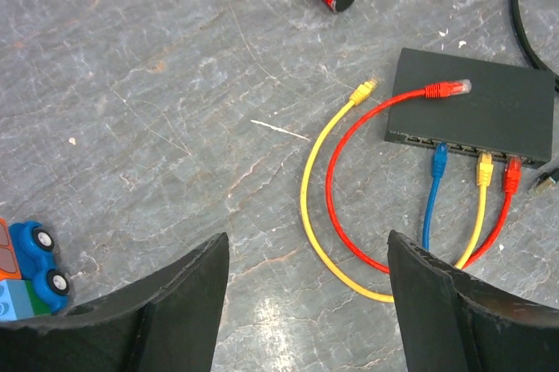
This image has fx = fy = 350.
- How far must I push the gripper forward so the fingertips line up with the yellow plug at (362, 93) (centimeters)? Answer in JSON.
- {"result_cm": 24}
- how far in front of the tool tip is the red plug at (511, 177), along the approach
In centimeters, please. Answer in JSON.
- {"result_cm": 15}
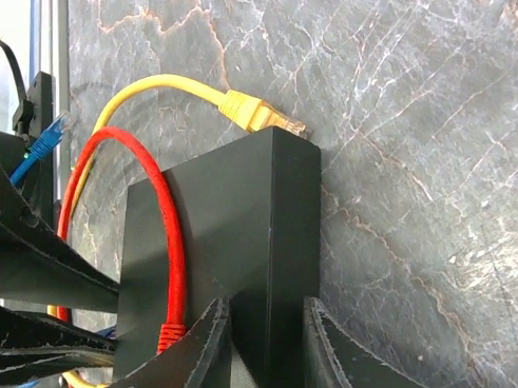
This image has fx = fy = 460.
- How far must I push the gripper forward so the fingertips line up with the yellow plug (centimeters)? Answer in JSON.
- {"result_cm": 8}
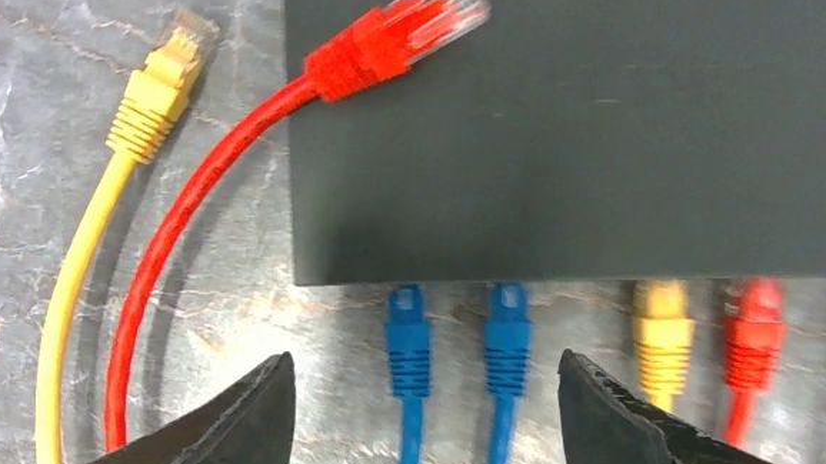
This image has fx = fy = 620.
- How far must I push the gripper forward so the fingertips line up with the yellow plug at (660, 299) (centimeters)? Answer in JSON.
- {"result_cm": 3}
